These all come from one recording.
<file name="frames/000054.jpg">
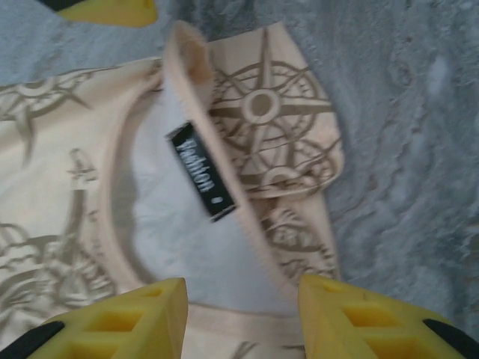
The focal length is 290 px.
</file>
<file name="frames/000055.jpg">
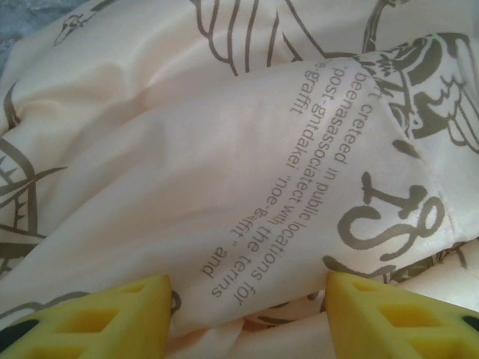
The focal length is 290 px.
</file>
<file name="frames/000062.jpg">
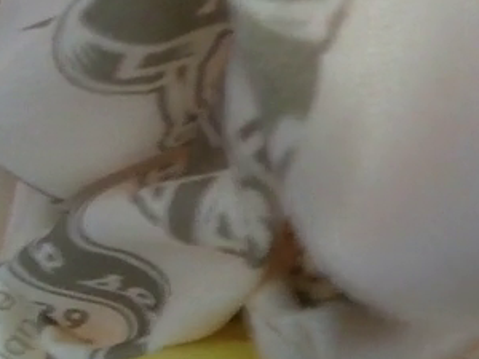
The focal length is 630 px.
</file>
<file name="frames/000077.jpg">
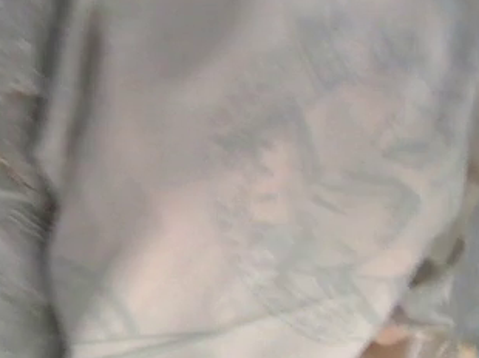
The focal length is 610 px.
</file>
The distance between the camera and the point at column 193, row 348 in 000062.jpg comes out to 7.9 centimeters.
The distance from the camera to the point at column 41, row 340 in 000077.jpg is 21.2 centimeters.
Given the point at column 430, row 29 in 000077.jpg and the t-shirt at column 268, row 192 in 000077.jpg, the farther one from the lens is the point at column 430, row 29 in 000077.jpg.
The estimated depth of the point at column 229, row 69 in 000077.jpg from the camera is 20.6 centimeters.
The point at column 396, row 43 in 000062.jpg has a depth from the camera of 5.1 centimeters.
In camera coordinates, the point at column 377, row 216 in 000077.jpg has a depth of 22.0 centimeters.
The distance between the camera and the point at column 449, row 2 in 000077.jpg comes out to 25.3 centimeters.
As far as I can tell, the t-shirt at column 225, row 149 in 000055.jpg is 10.0 centimeters from the camera.
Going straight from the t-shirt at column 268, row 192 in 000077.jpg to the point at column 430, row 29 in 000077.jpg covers 9.4 centimeters.
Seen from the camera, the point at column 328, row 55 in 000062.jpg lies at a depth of 5.2 centimeters.
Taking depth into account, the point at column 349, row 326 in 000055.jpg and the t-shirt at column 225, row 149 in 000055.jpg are 6.4 centimeters apart.
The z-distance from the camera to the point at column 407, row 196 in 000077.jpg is 22.4 centimeters.
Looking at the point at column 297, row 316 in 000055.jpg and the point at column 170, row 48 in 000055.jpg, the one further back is the point at column 170, row 48 in 000055.jpg.
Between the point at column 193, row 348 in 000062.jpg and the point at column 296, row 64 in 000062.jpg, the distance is 4.1 centimeters.
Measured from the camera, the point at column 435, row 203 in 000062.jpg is 5.1 centimeters away.
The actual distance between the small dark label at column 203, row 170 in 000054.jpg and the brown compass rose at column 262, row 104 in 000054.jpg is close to 6.3 centimeters.
